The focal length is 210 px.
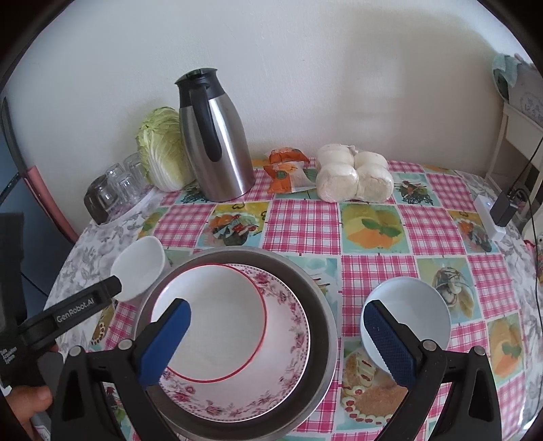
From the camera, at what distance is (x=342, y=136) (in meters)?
0.480

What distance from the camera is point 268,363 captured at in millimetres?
193

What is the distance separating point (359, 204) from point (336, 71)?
0.323m

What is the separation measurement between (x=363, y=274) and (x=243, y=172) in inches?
11.92

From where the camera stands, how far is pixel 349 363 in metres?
0.204

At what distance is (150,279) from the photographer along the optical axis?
31.5 cm

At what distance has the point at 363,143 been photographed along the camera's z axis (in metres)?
0.479

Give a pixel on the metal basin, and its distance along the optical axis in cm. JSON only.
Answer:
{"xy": [325, 325], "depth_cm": 18.9}

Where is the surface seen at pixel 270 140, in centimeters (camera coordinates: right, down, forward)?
(-1.2, -26.4, 51.6)

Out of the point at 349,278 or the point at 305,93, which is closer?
the point at 349,278

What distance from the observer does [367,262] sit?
11.44 inches

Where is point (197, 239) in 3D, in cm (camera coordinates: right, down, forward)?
(-14.2, 0.1, 36.4)

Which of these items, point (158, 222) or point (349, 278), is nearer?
point (349, 278)

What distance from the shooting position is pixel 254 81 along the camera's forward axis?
0.396 m

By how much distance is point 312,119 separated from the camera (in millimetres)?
457

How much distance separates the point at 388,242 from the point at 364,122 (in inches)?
13.07

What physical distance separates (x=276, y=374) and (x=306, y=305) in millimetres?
81

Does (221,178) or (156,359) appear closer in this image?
(156,359)
